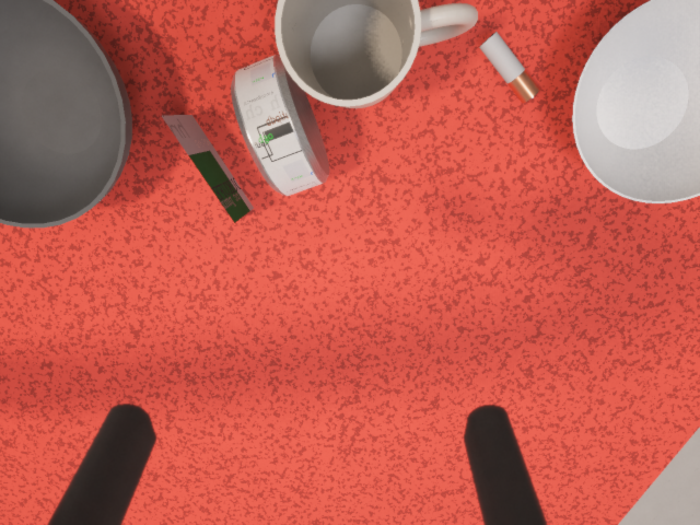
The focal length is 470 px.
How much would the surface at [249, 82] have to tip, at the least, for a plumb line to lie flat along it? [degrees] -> 46 degrees
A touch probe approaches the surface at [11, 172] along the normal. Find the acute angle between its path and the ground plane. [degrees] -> 41 degrees
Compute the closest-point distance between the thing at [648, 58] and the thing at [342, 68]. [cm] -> 7 cm
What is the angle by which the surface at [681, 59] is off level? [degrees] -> 47 degrees
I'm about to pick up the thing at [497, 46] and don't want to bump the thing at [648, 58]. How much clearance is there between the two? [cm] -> 3 cm
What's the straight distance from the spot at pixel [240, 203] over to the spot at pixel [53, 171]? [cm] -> 15 cm
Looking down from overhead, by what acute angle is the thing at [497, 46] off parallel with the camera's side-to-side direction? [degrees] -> 48 degrees
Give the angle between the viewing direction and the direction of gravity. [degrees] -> 18 degrees
